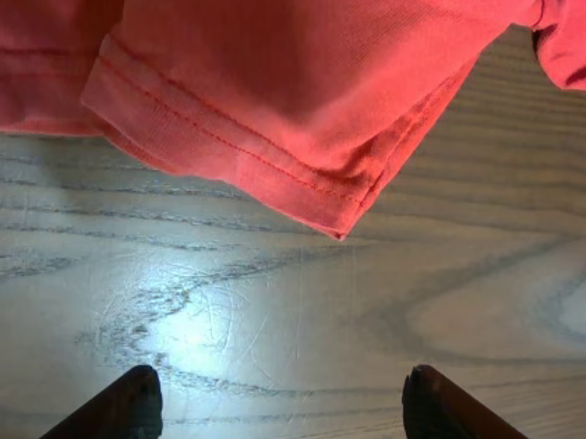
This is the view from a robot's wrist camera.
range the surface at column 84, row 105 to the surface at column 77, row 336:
8.1 centimeters
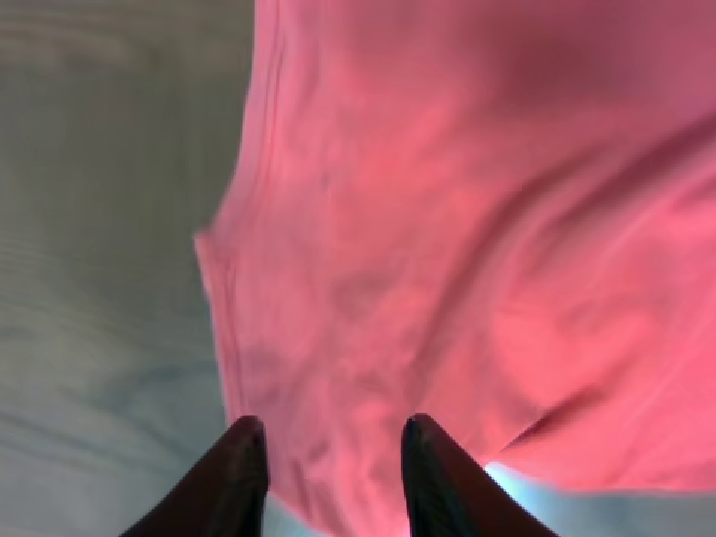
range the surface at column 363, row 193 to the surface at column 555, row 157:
9.8 centimeters
